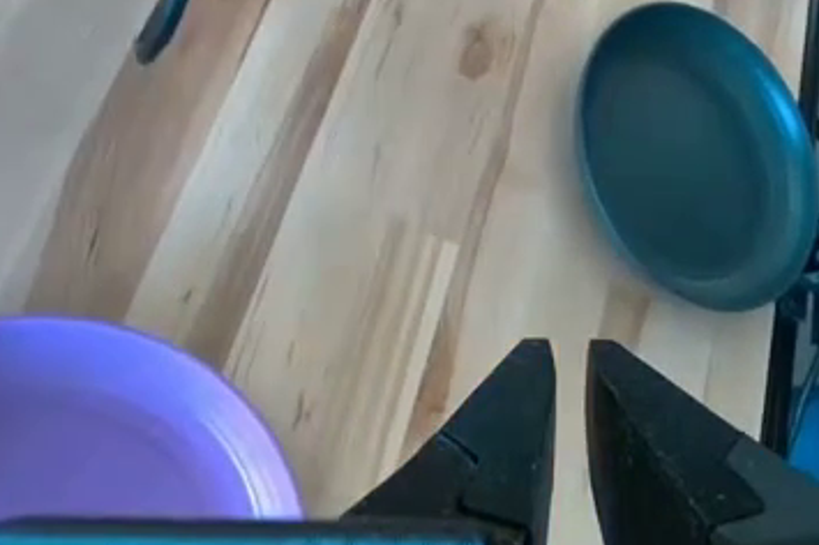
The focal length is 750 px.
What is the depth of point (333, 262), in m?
0.354
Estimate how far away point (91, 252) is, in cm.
30.3
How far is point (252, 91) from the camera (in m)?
0.352
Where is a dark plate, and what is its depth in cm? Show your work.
Pixel: (693, 135)
Opposite edges: (638, 10), (753, 307)
Size in pixels = √((753 - 638)² + (307 - 10)²) = 318 px
Physical size ≈ 19.8 cm
Depth = focal length × physical size / size in pixels = 750 × 19.8 / 318 = 46.7 cm
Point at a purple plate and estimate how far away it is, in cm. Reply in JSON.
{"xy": [5, 419], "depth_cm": 27.3}
